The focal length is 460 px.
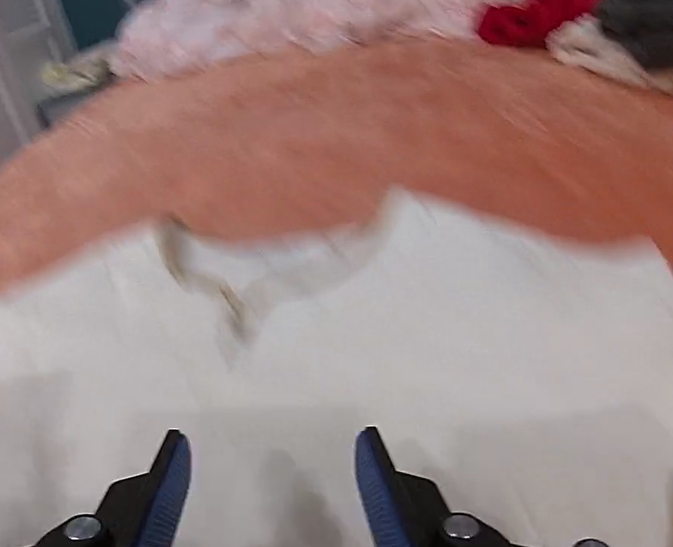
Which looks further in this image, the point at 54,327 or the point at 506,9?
the point at 506,9

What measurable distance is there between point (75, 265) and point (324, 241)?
0.194 meters

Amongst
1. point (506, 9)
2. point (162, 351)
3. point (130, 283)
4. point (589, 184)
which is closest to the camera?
point (162, 351)

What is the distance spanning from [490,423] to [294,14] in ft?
3.474

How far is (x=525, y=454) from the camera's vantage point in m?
0.164

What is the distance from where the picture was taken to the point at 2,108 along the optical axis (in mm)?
1276

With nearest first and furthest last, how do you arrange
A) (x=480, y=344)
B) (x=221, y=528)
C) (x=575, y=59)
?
(x=221, y=528) < (x=480, y=344) < (x=575, y=59)

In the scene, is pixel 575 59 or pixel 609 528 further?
pixel 575 59

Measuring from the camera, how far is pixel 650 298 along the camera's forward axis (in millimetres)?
203

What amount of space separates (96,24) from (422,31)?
1.373m

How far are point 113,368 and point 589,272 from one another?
0.278 metres

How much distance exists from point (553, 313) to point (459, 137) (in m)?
0.313

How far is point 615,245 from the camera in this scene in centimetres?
30.8

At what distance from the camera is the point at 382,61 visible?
81.0cm

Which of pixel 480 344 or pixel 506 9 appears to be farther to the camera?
pixel 506 9

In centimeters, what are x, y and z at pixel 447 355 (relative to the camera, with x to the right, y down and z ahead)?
(5.2, 3.7, 21.1)

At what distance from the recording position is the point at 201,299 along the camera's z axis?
0.281m

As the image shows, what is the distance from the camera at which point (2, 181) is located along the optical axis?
2.160ft

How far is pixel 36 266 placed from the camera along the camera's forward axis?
394mm

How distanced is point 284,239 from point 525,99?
0.439m

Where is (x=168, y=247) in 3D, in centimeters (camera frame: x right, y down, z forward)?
(-12.4, -2.1, 32.9)

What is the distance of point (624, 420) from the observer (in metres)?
0.162

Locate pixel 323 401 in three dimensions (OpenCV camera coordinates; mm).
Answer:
(-5, 58, 205)
